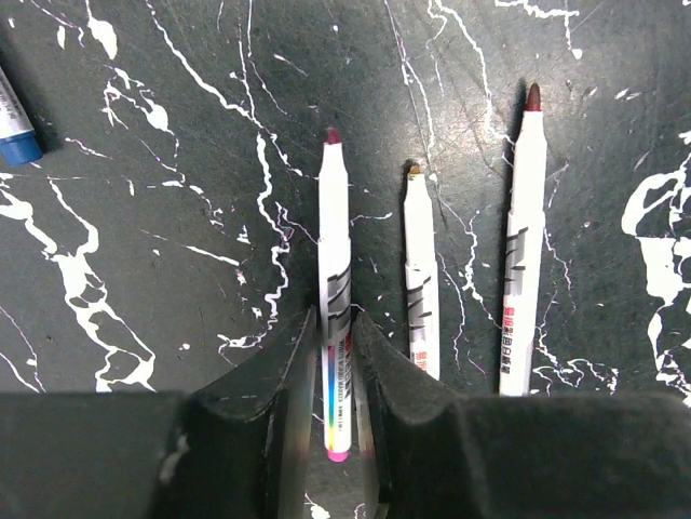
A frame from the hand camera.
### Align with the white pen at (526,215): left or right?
Right.

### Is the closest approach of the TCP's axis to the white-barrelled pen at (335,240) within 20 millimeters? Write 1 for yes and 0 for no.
0

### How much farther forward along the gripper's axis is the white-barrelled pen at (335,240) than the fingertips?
About 7 millimeters.

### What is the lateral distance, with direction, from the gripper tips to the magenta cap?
Right: 2 millimeters.

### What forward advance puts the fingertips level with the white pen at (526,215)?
About 8 millimeters.

